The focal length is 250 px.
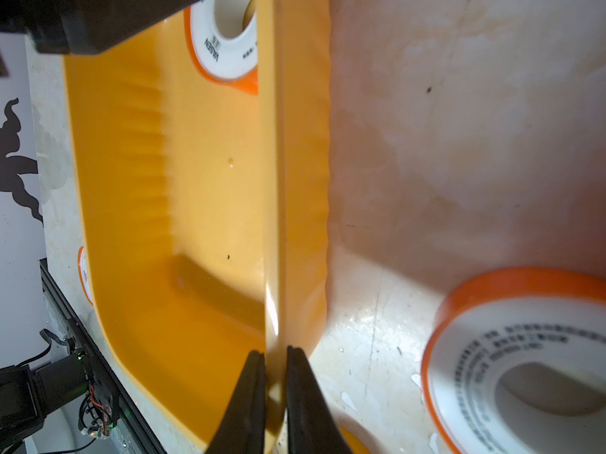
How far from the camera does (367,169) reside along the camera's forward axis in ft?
0.401

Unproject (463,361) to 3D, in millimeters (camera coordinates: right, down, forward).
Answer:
(53, 42, 94)

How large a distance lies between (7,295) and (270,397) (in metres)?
0.794

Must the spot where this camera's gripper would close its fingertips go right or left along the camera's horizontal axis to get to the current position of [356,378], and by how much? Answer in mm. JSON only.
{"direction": "right", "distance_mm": 38}

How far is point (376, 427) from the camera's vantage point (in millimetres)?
144

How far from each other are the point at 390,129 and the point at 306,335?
0.091 meters

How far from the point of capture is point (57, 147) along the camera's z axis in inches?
14.01

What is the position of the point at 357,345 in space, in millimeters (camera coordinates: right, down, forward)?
(28, 59, 142)

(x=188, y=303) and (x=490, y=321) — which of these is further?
(x=188, y=303)

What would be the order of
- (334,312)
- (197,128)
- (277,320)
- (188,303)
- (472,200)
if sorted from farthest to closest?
(188,303) > (197,128) > (334,312) > (472,200) > (277,320)

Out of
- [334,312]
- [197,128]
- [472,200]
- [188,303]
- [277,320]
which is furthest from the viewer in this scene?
[188,303]

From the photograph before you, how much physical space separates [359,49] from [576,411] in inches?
5.86

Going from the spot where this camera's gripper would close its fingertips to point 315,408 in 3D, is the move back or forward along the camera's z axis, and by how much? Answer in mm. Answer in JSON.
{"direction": "back", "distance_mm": 28}

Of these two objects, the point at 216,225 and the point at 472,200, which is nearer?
the point at 472,200

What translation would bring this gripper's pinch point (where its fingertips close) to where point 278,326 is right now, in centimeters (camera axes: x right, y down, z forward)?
(0.2, -1.8, -1.2)

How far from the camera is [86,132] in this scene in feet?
0.486

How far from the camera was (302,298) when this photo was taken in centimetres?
10.4

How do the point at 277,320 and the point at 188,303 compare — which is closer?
the point at 277,320

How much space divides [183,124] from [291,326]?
0.156 metres

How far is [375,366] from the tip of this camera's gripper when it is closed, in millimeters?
66

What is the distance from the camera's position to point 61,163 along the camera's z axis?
0.358m

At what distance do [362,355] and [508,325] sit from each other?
2.85 inches

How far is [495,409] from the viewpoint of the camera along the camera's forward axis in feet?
0.303

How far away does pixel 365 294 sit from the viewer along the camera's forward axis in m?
0.134

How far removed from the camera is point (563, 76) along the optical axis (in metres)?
0.087

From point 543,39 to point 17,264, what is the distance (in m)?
0.845

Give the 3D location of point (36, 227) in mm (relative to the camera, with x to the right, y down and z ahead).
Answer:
(-603, 2, 512)
